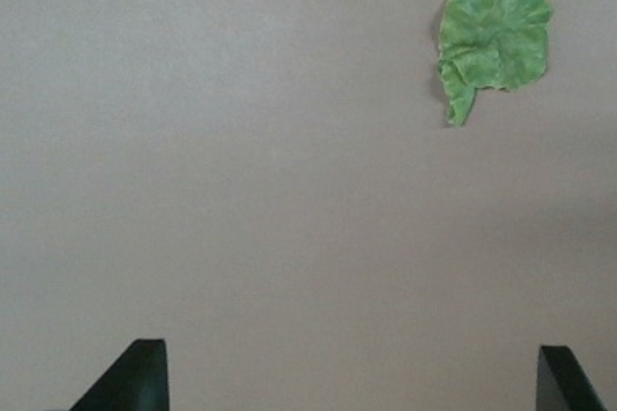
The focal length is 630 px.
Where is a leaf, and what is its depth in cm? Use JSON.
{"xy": [494, 18], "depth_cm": 59.9}
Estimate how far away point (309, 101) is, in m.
0.612
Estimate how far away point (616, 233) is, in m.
0.620
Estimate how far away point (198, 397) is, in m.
0.638
